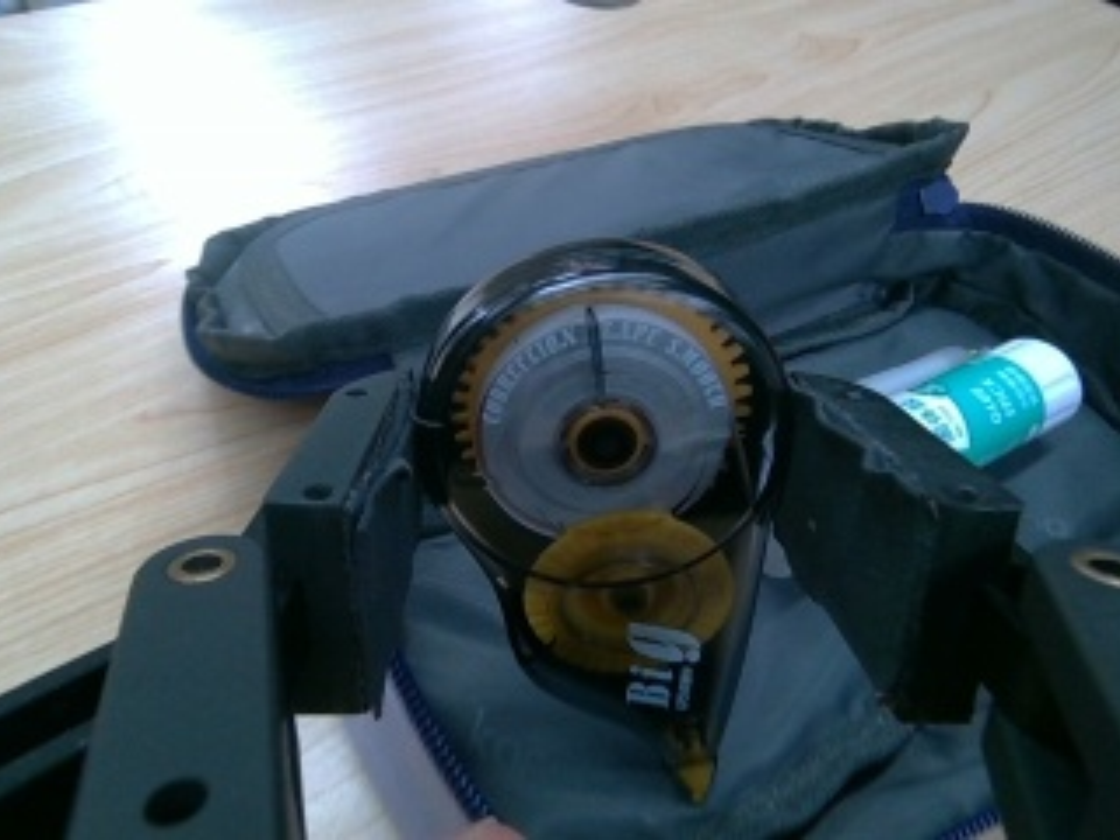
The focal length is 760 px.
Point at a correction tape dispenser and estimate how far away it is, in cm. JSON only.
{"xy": [607, 474], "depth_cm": 9.8}
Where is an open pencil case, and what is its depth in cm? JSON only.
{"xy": [908, 775], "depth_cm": 13.7}
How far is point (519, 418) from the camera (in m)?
0.096
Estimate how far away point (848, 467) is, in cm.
8.5
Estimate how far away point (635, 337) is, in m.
0.093
